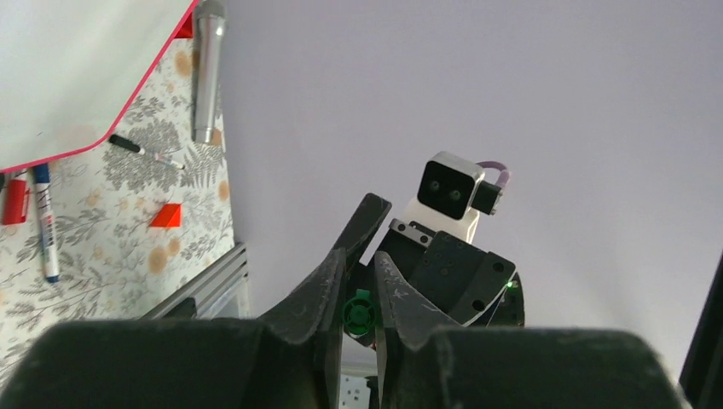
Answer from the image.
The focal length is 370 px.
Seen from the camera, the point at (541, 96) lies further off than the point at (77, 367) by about 0.624 metres.
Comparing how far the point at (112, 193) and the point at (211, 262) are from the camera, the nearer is the point at (112, 193).
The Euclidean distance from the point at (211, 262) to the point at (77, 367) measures 0.702 metres.
